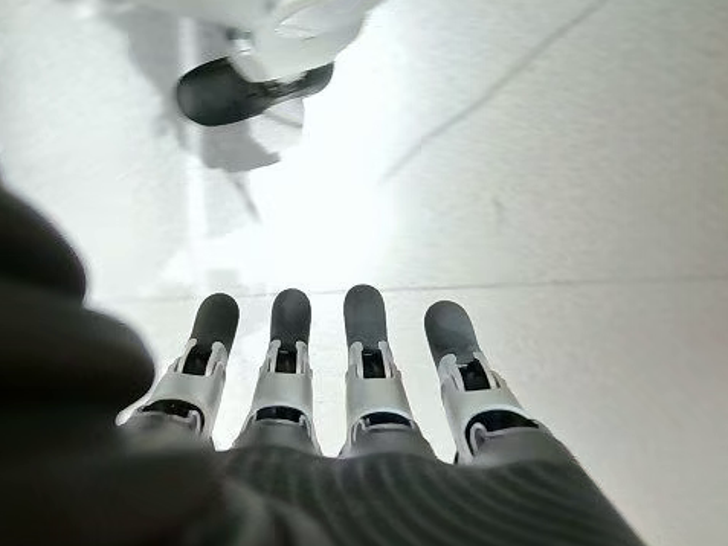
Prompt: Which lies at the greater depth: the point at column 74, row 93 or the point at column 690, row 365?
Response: the point at column 690, row 365

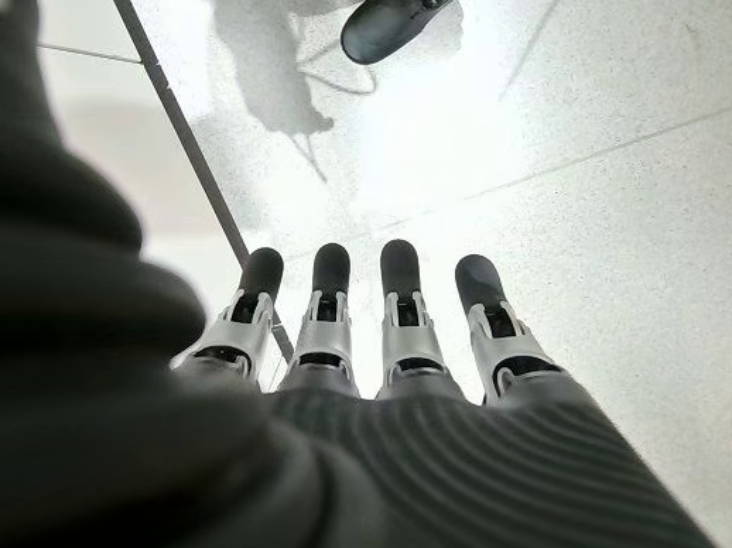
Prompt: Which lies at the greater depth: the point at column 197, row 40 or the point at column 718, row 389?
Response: the point at column 718, row 389

